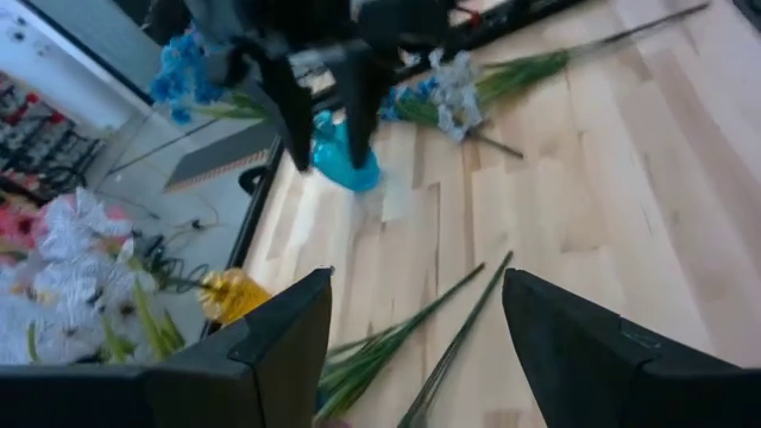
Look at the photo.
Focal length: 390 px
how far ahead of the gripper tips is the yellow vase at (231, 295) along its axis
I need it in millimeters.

336 mm

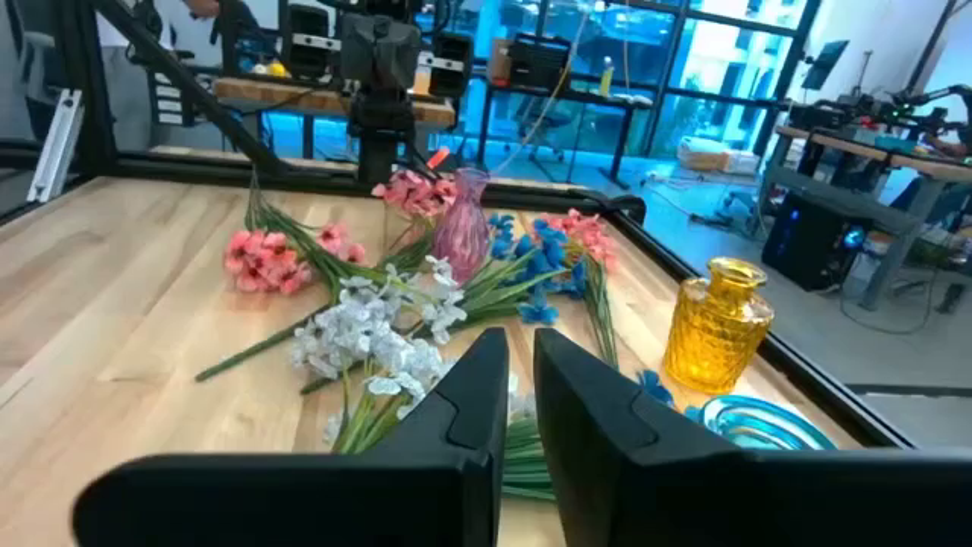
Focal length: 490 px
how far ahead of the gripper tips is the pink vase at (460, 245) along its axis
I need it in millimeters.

382 mm

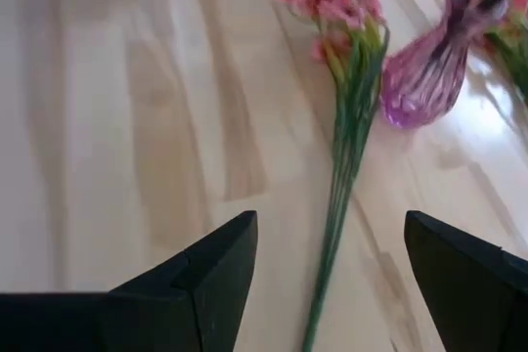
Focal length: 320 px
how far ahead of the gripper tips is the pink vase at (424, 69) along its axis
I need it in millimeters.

143 mm

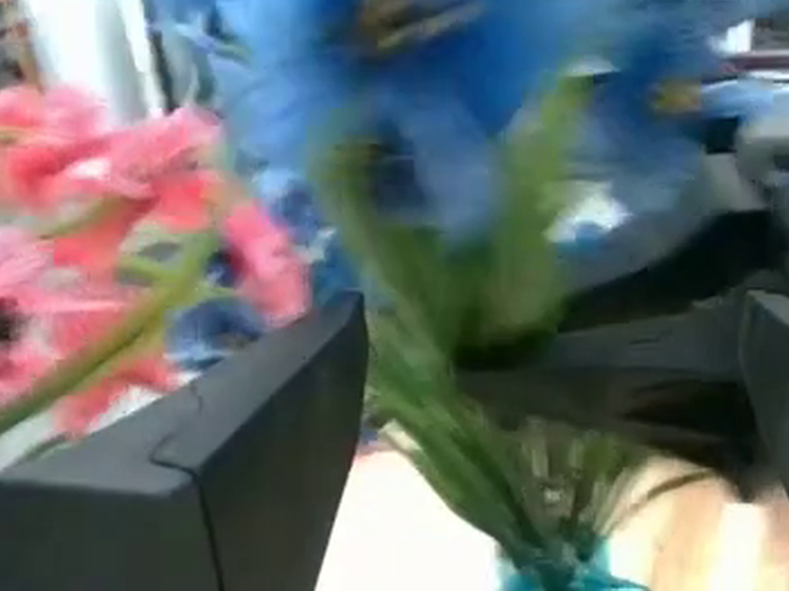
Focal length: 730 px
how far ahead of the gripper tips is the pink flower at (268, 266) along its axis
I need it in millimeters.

64 mm

